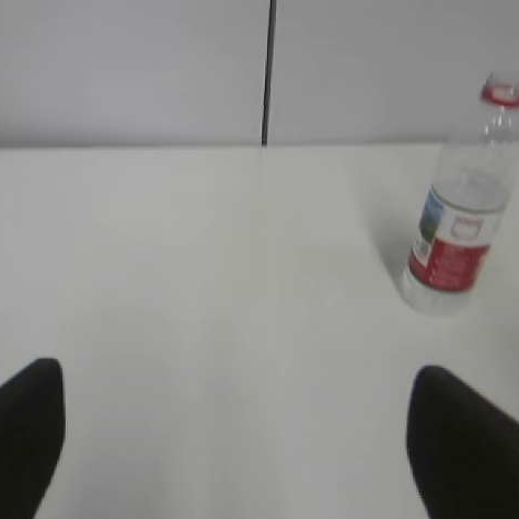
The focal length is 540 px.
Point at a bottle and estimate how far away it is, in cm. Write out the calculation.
Pixel: (474, 181)
Edge pixels: (432, 313), (505, 73)
Size in the image = √((505 - 432)² + (313 - 73)²) = 251 px
Physical size ≈ 21.3 cm
Distance from the camera = focal length × physical size / size in the image = 540 × 21.3 / 251 = 45.8 cm
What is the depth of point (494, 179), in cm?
42.4
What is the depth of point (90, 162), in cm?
69.9
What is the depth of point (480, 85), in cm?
72.3
